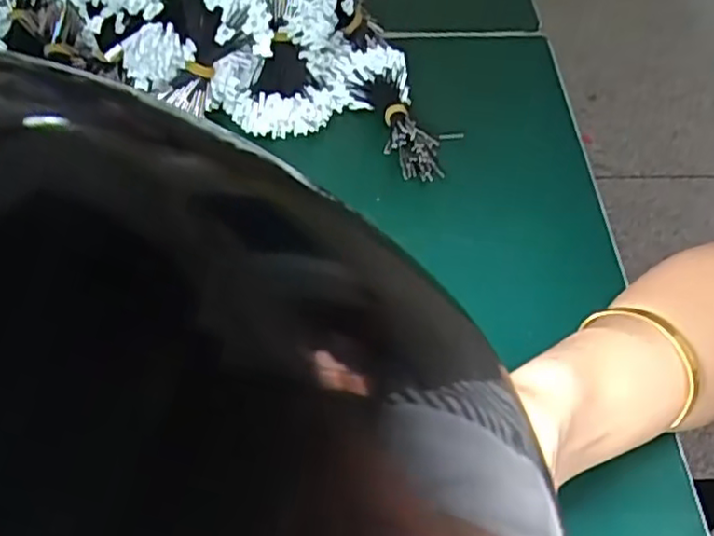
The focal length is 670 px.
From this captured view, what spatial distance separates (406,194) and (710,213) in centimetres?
126.1

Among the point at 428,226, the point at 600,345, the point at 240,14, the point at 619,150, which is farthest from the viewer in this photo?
the point at 619,150

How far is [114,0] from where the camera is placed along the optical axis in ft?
1.23

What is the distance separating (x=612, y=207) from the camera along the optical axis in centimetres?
143.5

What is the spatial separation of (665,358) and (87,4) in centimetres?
35.1

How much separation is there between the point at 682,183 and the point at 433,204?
1241 mm

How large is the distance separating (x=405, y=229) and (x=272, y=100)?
0.11 meters

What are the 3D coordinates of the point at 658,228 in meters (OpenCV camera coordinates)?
(0.631, -0.081, 1.397)

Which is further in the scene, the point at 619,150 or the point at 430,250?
the point at 619,150

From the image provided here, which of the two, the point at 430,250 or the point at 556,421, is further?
the point at 430,250

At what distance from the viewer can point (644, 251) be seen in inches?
53.76

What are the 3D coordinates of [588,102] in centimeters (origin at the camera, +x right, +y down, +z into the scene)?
(55.2, -39.3, 161.2)

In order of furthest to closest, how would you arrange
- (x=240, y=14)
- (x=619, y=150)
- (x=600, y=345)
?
1. (x=619, y=150)
2. (x=240, y=14)
3. (x=600, y=345)

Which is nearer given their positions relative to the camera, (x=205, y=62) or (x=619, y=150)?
(x=205, y=62)

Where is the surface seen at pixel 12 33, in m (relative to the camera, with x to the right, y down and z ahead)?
(-0.222, -0.151, 0.445)

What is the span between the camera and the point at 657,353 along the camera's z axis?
10.47 inches

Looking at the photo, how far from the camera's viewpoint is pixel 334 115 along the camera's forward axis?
455mm

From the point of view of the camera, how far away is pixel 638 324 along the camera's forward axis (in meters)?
0.28

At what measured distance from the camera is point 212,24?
1.280 feet

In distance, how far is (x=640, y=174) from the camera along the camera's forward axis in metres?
1.49

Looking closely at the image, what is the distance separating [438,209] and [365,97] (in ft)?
0.29

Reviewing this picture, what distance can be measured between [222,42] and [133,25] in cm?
4.9

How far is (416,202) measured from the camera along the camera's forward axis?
422 millimetres
